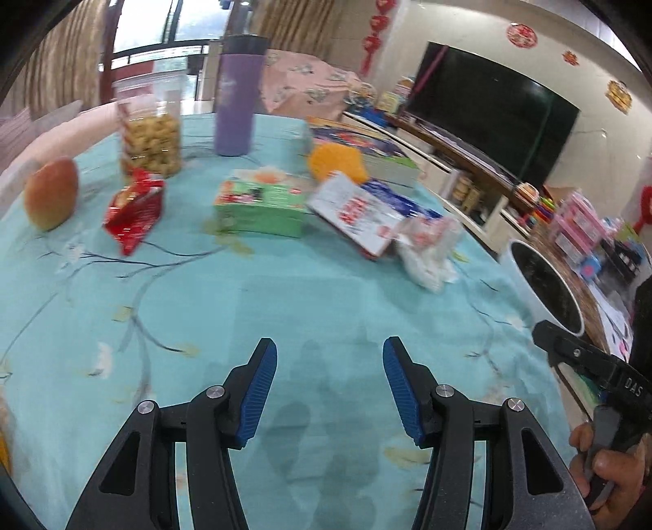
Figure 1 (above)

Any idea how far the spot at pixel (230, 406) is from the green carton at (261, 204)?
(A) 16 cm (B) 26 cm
A
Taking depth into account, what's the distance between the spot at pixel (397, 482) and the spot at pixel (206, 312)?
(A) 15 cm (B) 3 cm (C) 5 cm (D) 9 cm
A
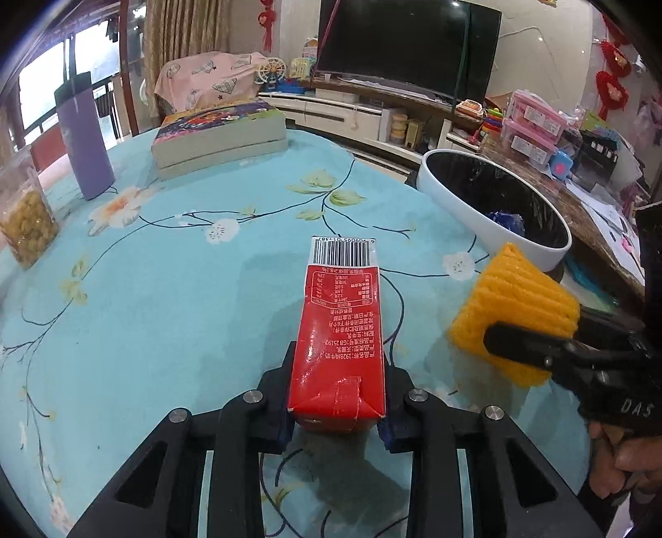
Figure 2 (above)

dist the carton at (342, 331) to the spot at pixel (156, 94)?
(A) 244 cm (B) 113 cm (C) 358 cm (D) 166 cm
A
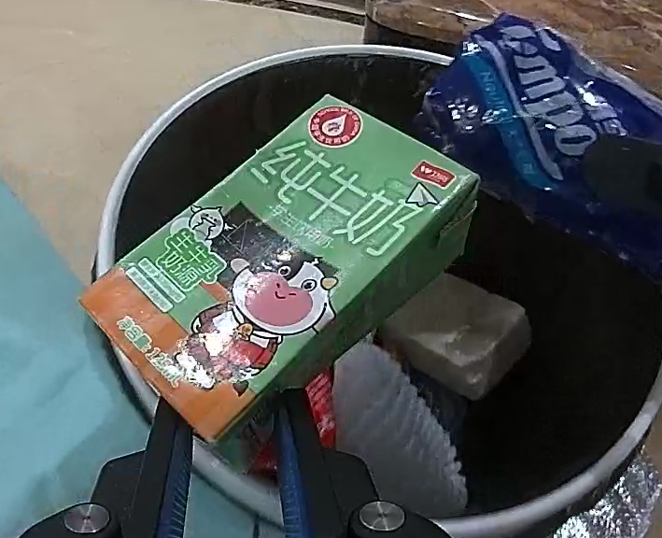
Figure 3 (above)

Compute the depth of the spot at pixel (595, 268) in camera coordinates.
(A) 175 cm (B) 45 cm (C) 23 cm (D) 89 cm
C
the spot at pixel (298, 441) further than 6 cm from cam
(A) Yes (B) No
A
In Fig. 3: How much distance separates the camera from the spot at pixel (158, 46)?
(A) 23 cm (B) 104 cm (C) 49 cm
B
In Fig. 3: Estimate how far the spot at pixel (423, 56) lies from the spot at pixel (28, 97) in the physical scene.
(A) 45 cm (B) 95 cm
B
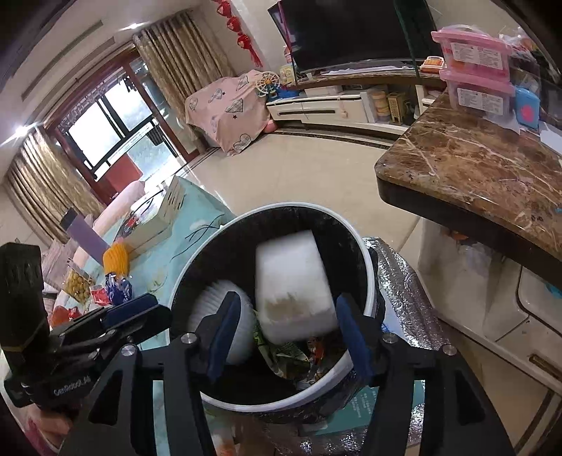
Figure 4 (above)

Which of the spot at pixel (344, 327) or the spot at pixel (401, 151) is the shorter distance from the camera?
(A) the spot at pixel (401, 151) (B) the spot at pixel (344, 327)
B
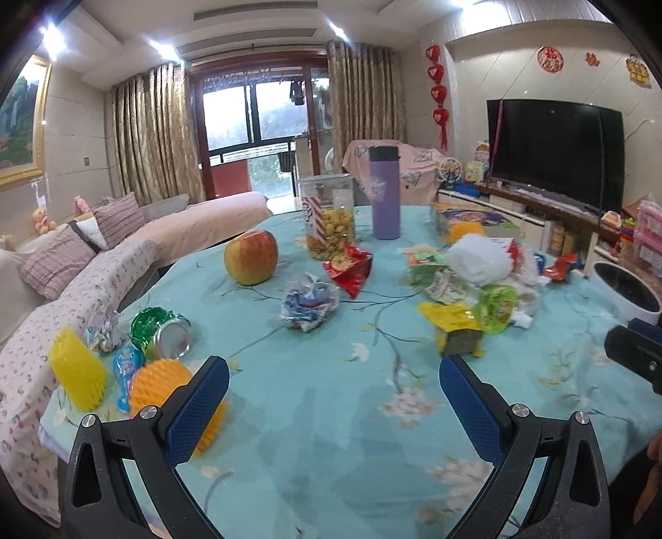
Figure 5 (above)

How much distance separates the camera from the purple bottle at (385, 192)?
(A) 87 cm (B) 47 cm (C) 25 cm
B
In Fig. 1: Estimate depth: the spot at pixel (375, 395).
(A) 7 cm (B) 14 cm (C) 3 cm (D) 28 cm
B
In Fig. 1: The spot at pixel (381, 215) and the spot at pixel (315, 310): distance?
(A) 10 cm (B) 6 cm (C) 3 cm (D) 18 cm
A
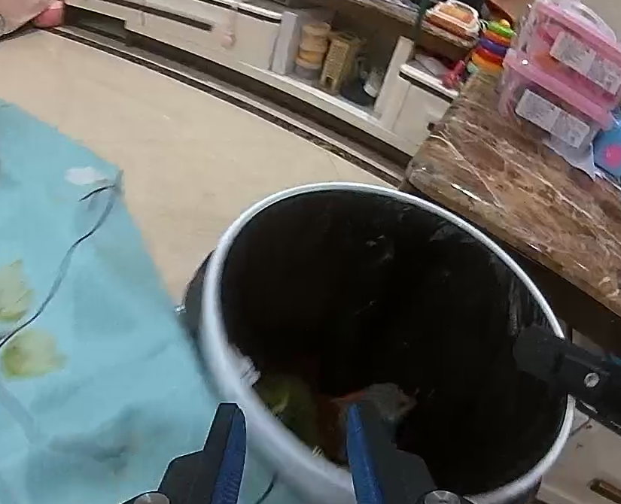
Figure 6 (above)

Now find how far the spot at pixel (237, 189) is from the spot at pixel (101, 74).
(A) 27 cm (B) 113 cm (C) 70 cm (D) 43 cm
C
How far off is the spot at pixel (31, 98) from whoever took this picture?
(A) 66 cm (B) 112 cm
B
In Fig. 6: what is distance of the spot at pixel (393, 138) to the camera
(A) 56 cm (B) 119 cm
B
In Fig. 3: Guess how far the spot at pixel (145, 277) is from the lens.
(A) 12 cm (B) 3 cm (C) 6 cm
A
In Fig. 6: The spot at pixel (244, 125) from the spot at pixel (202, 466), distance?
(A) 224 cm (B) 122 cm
B
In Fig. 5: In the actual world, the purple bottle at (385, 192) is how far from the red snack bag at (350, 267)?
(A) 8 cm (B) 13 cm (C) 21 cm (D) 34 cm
C
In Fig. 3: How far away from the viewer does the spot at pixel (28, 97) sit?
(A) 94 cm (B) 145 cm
A
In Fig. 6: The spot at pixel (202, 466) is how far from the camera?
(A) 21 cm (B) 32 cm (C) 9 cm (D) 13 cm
C
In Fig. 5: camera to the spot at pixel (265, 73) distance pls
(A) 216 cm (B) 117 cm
A
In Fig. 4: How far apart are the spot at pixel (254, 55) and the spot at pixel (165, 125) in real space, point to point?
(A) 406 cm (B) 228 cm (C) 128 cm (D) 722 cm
C
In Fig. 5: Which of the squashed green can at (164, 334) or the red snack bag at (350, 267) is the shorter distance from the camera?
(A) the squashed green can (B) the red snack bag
A
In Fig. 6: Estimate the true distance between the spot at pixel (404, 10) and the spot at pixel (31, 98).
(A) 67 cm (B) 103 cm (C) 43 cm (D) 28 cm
B
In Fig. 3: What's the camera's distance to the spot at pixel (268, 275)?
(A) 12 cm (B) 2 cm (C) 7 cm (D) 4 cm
A
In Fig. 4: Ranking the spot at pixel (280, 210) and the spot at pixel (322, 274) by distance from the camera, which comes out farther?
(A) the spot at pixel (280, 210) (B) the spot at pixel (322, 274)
A
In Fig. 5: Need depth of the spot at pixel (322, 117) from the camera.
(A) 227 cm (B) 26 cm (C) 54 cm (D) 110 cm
A
